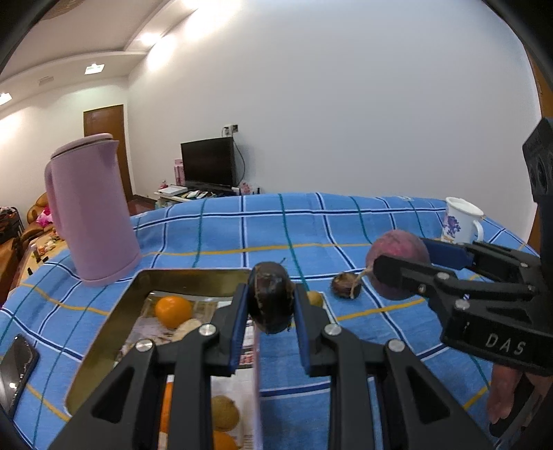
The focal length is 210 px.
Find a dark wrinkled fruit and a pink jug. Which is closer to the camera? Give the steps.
Dark wrinkled fruit: at (270, 297), depth ≈ 10.4 cm
Pink jug: at (91, 211), depth ≈ 22.4 cm
Compare the depths: 10.4 < 22.4
Closer to the camera: dark wrinkled fruit
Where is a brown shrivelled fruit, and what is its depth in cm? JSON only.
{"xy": [345, 284], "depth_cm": 23.8}
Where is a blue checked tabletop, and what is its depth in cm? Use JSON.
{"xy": [276, 225], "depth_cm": 38.3}
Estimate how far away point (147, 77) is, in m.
2.191
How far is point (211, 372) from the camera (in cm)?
6.6
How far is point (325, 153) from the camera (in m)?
1.352
